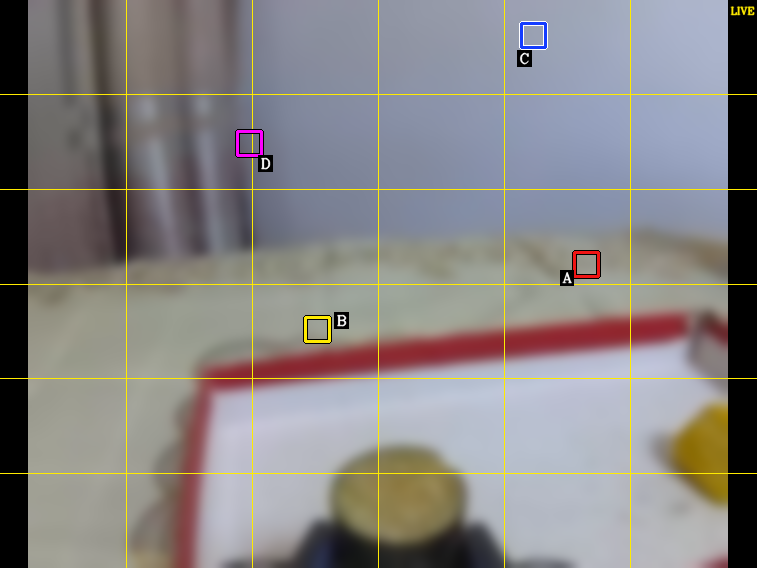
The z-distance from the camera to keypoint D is 132 cm.
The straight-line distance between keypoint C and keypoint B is 88 cm.
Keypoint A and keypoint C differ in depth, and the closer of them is keypoint A.
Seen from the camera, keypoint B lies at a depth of 44 cm.
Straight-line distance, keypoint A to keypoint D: 94 cm.
